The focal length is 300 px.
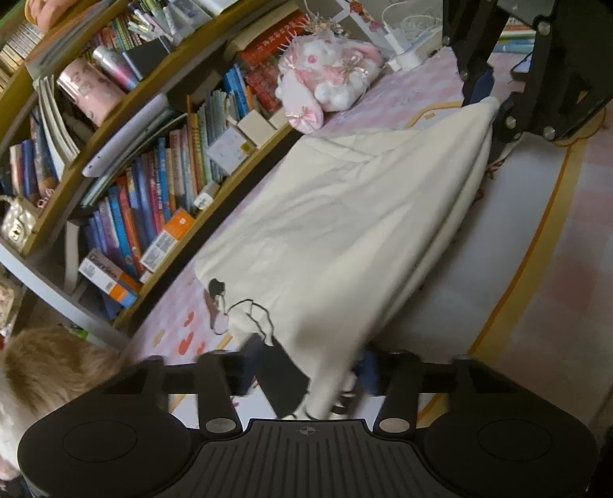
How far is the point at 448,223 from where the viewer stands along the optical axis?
140 mm

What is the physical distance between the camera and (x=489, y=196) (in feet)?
0.531

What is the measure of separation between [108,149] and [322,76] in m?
0.404

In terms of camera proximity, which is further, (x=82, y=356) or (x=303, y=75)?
(x=303, y=75)

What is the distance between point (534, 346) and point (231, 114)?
0.647 meters

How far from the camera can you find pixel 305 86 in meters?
0.484

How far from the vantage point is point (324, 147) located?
0.323m

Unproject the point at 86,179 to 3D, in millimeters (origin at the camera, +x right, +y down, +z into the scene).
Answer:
(-489, -163, 516)

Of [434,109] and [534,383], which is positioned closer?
[534,383]

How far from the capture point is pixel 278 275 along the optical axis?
0.227 m

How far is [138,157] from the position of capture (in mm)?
534

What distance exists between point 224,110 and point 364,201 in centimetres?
50.4

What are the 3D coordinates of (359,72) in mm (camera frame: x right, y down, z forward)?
(96, -327, 472)

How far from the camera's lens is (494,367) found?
102 millimetres

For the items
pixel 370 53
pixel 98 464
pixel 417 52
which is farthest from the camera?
pixel 370 53

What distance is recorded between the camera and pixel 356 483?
39 millimetres

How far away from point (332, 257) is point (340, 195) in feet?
0.278

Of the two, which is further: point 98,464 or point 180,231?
point 180,231

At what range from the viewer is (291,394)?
0.490 feet

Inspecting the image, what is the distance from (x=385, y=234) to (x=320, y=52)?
1.552 feet

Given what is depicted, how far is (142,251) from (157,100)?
1.070 ft

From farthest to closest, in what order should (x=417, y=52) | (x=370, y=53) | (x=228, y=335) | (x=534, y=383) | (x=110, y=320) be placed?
(x=110, y=320) → (x=370, y=53) → (x=417, y=52) → (x=228, y=335) → (x=534, y=383)

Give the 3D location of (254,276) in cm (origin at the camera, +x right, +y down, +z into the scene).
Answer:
(-4.5, 2.4, 25.6)
